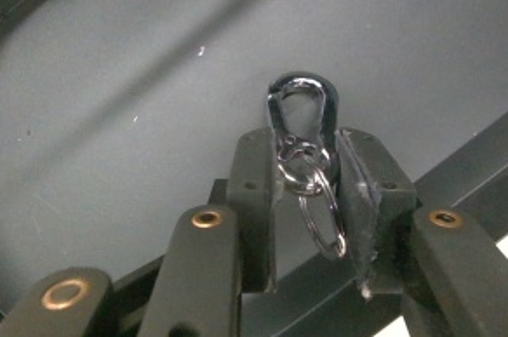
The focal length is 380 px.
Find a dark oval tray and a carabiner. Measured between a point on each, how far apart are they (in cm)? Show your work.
Dark oval tray: at (101, 40), depth ≈ 13.0 cm
Carabiner: at (293, 148), depth ≈ 10.5 cm
Difference across the image ≈ 7.4 cm
Depth difference = 13.0 - 10.5 = 2.5 cm
Straight-line distance = sqrt(difference across the image^2 + depth difference^2) = sqrt(7.4^2 + 2.5^2) = 7.8 cm
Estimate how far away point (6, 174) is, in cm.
13.2
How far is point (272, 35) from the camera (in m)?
0.133
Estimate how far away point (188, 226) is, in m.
0.070
